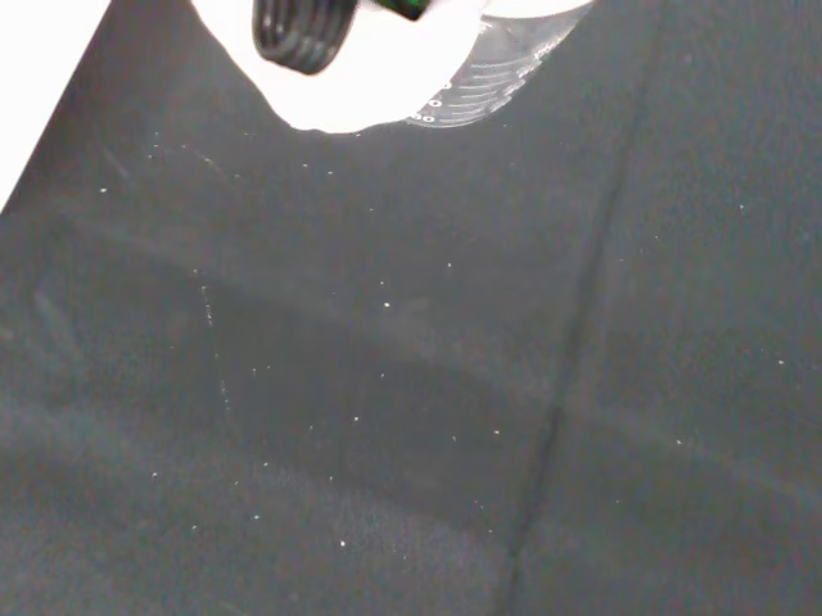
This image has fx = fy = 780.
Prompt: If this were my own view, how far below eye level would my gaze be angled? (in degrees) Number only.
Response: 72

